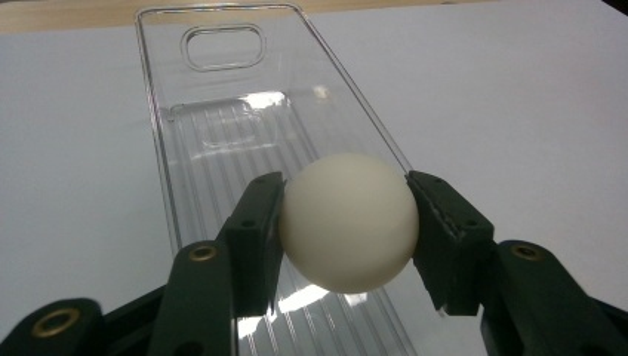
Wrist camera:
Roughly how much farther back than the white ball at (348, 221) is the surface at (385, 330)?
(A) 12.5in (B) 2.4in (C) 7.2in (D) 4.1in
(D)
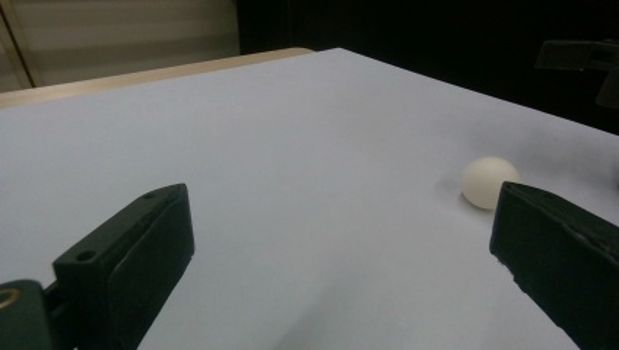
Roughly how much farther back than the surface at (229, 234) is the surface at (518, 145)?
(A) 3.1in (B) 0.9in (C) 5.9in (D) 1.6in
(C)
